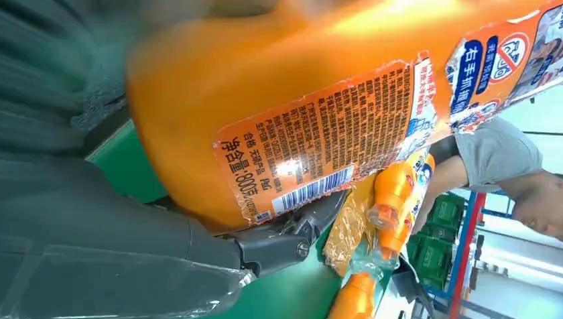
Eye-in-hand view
When the spot at pixel (x=112, y=161) and the spot at pixel (x=444, y=267) are compared by distance to the camera, the closer is the spot at pixel (x=112, y=161).
The depth of the spot at pixel (x=114, y=153) is 0.197 meters.
Comparing how far the spot at pixel (x=328, y=257) and the spot at pixel (x=433, y=265) are from the camera, the farther is the spot at pixel (x=433, y=265).
